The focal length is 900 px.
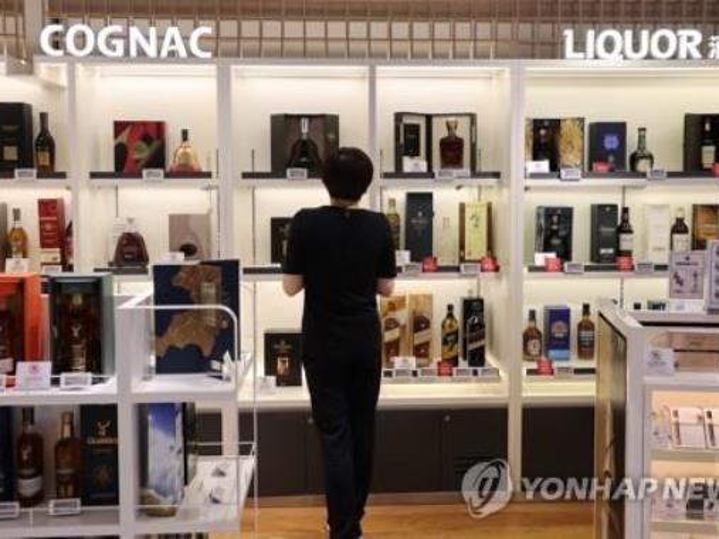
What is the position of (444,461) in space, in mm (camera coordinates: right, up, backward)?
(427, -965, -4534)

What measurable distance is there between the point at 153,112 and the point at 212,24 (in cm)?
62

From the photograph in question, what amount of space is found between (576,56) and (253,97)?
1.70m

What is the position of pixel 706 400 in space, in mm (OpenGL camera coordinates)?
(1231, -465, -3214)

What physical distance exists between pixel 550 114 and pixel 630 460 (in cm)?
247

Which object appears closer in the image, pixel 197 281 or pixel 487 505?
pixel 197 281

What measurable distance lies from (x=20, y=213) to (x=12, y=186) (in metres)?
0.25

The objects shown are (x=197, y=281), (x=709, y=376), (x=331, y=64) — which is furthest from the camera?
(x=331, y=64)

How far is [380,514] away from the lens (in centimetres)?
440

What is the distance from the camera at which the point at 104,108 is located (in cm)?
478

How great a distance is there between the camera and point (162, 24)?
5.02 meters

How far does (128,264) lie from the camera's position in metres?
4.60

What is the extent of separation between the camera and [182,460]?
253cm

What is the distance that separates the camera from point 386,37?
16.6 feet

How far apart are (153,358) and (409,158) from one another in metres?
2.35

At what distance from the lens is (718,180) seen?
15.2 feet

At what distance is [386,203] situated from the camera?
16.0 ft

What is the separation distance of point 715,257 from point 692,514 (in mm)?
920

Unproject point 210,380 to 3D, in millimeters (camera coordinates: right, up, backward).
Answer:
(-412, -308, -2486)

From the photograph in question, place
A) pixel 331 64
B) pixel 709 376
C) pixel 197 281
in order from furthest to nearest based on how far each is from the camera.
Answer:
pixel 331 64, pixel 709 376, pixel 197 281

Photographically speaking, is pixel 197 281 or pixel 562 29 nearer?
pixel 197 281

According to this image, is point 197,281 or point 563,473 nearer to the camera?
point 197,281

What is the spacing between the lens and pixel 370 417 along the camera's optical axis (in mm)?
3241
